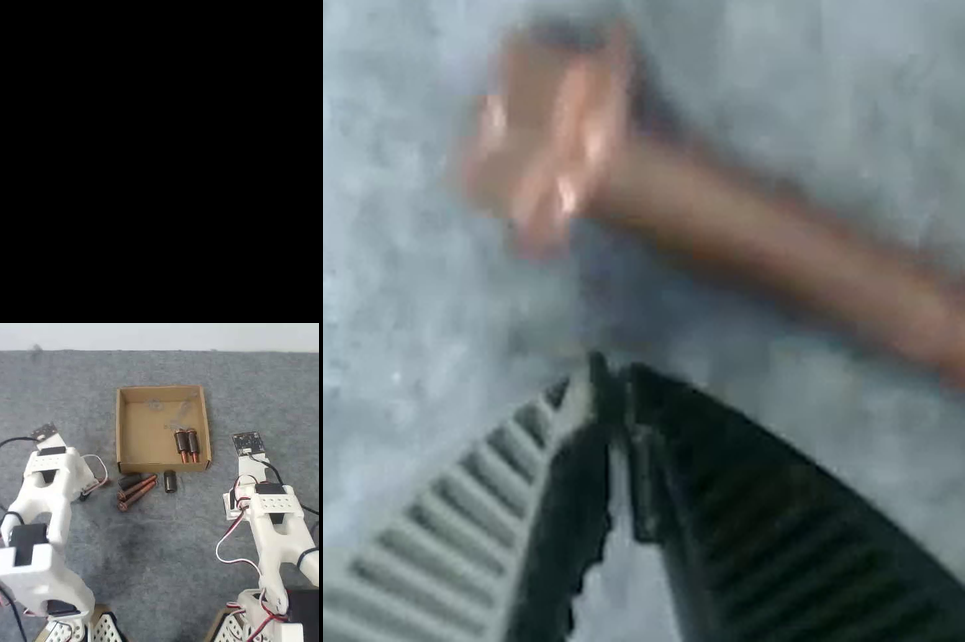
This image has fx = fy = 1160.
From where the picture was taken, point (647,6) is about 11.2 cm away.
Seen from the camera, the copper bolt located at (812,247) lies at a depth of 11.7 cm.
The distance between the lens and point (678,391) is 12.6 cm.
